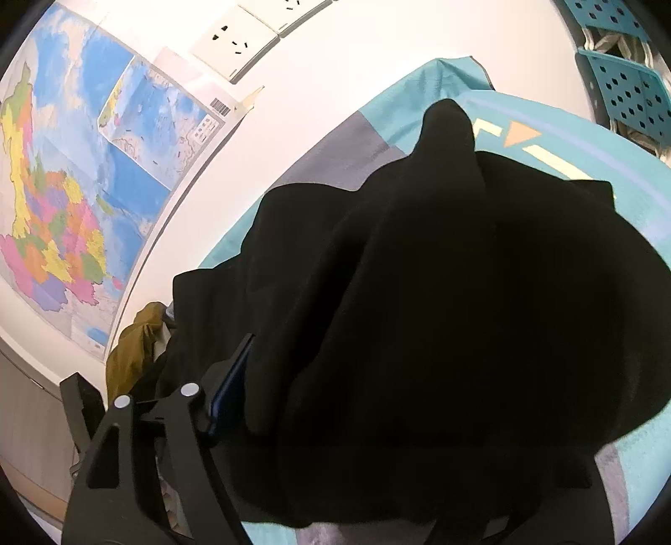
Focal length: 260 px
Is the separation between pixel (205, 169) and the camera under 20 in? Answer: yes
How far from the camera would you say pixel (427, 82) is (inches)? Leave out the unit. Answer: 9.5
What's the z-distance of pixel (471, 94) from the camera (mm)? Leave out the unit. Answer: 192
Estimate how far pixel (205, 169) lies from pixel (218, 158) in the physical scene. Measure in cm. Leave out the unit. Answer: 2.5
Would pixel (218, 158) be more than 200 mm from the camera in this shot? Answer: yes
